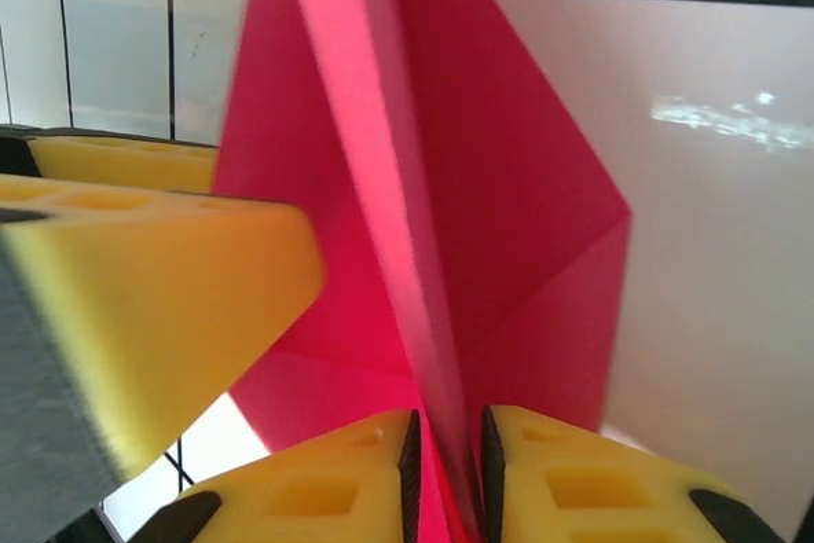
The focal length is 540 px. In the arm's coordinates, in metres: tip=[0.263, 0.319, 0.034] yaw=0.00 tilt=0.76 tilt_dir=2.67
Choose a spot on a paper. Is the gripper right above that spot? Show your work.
Paper: at (509, 216)
Spot straight below the gripper: (451, 435)
Gap right in the image ≈ 0.001 m
Gap up in the image ≈ 0.037 m
Image right, in the arm's axes = (cos(yaw), sin(yaw)) = (cos(0.00), sin(0.00)) = (1.000, 0.000)
Image up, in the arm's axes = (-sin(yaw), cos(yaw)) = (0.000, 1.000)
Move = gap right · image right + gap up · image up = 0.001 · (1.000, 0.000) + 0.037 · (0.000, 1.000) = (0.001, 0.037) m
New position = tip + move = (0.263, 0.319) + (0.001, 0.037) = (0.264, 0.356) m
Length of the move = √(0.001² + 0.037²) = 0.037 m
Lined up (within 0.02 m)? 0.037 ≥ 0.02, so no
